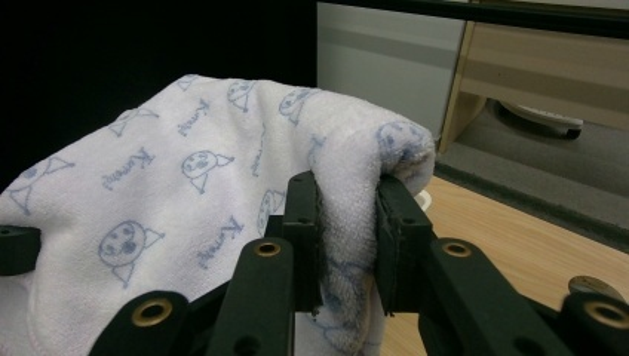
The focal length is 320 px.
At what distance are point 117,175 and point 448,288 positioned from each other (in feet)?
0.487

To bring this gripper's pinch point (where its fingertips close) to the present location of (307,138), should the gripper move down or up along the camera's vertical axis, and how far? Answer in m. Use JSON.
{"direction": "up", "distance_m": 0.020}

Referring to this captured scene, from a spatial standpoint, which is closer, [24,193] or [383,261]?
[383,261]

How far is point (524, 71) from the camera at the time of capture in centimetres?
114.2

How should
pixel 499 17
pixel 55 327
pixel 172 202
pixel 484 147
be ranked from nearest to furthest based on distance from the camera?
pixel 55 327 < pixel 172 202 < pixel 499 17 < pixel 484 147

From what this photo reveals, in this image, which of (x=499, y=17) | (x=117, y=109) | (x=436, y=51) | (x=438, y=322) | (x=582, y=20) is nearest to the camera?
(x=438, y=322)

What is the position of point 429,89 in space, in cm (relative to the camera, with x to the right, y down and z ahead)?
(48.7, -37.1, 135.7)

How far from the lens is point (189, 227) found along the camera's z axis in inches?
5.53

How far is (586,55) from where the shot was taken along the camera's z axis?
1015 mm

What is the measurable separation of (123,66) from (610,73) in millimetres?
1491

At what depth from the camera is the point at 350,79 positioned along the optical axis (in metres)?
1.543

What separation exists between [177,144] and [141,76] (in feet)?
3.255

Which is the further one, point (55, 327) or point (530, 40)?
point (530, 40)

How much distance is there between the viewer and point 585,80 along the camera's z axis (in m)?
1.051

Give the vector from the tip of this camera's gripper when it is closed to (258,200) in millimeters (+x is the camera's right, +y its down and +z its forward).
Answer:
(-33, 4, 27)

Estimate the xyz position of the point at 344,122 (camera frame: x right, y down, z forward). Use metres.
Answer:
(0.009, -0.017, 0.098)

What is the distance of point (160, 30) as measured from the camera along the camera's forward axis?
97.7cm

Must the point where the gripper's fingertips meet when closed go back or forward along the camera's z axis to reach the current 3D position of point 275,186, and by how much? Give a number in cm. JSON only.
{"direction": "forward", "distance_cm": 2.2}

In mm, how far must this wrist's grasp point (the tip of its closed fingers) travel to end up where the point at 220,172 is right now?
71

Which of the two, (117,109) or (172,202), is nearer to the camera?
(172,202)

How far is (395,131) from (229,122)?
0.103 meters

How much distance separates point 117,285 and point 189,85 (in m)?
0.111

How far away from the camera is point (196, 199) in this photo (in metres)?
0.150

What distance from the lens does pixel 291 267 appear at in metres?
0.064

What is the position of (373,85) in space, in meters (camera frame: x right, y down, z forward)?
(0.275, -0.429, 1.496)

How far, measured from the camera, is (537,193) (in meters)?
1.264

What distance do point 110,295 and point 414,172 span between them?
0.126 meters
